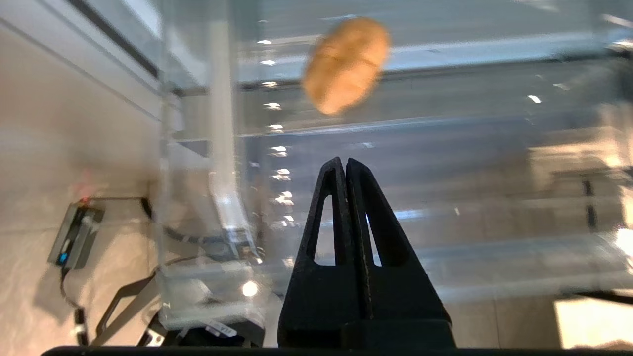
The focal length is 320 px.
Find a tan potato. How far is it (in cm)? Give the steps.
Location: (350, 53)
Opposite edges: (314, 50), (376, 79)
Apparent size = sqrt((376 - 314)^2 + (79 - 50)^2) = 68 px
True size ≈ 6.7 cm
Distance from the camera = focal length * true size / apparent size = 320 * 6.7 / 68 = 31.5 cm
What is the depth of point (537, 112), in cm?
37.9
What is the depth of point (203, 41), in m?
0.309
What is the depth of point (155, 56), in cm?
35.5
